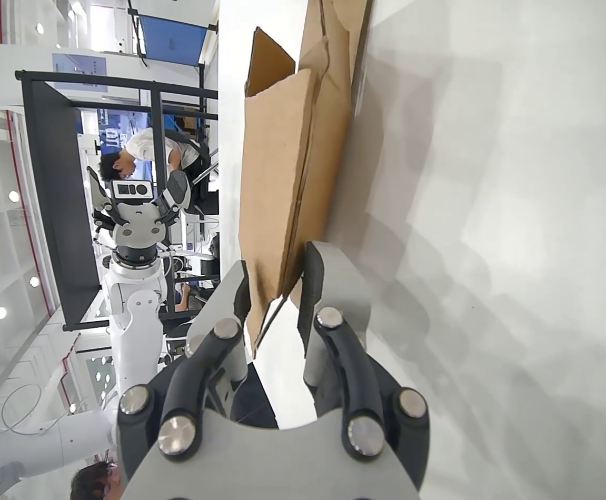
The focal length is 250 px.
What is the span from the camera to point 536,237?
7.0 cm

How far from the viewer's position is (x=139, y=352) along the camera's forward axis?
17.78 inches

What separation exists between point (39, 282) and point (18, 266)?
2.015ft

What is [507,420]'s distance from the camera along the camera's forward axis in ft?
0.257

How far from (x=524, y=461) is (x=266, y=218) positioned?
12.7 cm

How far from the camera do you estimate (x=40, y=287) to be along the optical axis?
3761mm

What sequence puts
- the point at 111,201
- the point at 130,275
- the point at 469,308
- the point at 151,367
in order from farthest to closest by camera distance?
the point at 151,367, the point at 130,275, the point at 111,201, the point at 469,308

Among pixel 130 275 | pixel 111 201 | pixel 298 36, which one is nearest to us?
pixel 298 36

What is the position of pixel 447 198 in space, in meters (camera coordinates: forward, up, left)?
(0.093, 0.018, -0.050)

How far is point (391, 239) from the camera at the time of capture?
0.387 feet

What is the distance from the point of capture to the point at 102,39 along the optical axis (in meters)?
3.318

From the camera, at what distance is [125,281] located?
40.1 cm

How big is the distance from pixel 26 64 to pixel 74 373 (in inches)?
162.93

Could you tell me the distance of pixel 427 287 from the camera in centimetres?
10.3

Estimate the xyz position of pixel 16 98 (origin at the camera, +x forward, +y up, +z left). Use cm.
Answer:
(236.6, 174.8, 328.1)

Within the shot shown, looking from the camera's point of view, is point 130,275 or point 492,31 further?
point 130,275

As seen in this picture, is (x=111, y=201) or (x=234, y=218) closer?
(x=111, y=201)

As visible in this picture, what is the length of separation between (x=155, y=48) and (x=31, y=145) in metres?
2.928

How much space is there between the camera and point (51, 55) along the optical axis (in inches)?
95.34

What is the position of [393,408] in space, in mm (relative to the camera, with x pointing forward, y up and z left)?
(68, -42, -23)

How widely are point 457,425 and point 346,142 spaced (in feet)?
0.447

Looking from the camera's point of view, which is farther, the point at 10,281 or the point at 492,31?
the point at 10,281

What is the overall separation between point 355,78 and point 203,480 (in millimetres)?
169
